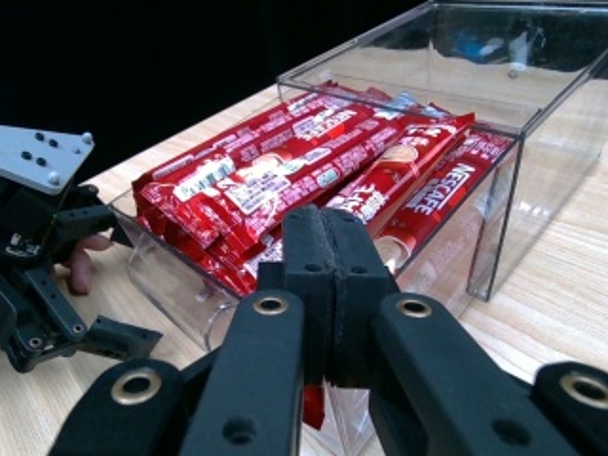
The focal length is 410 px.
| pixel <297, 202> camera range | 169 mm |
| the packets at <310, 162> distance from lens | 182 mm |
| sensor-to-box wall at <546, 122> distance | 192 mm |
